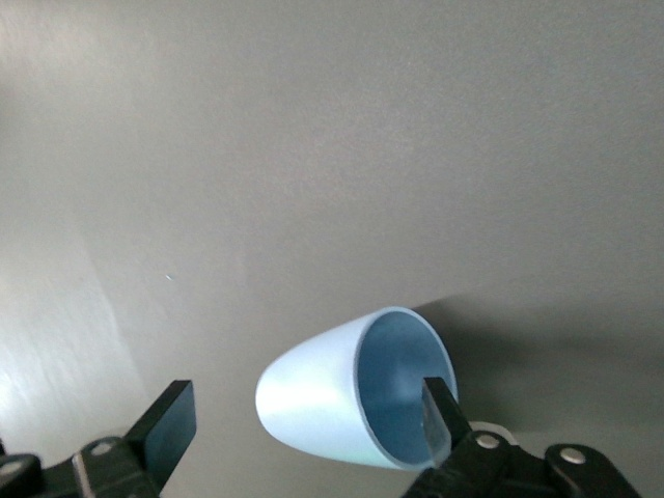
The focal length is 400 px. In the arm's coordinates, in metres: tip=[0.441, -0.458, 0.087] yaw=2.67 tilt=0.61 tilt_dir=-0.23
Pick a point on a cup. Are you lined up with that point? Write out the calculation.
Cup: pixel (339, 398)
Spot straight below the gripper: (339, 381)
Offset right in the image ≈ 0.001 m
Offset up in the image ≈ -0.007 m
Image right, in the arm's axes = (cos(yaw), sin(yaw)) = (cos(2.67), sin(2.67)) = (-0.891, 0.454)
Image up, in the arm's axes = (-sin(yaw), cos(yaw)) = (-0.454, -0.891)
Move = offset right × image right + offset up × image up = 0.001 × (-0.891, 0.454) + (-0.007) × (-0.454, -0.891) = (0.002, 0.007) m
Goal = tip + move = (0.441, -0.458) + (0.002, 0.007) = (0.443, -0.451) m
Length of the move = √(0.002² + 0.007²) = 0.007 m
Lined up (within 0.02 m)? 0.007 < 0.02, so yes
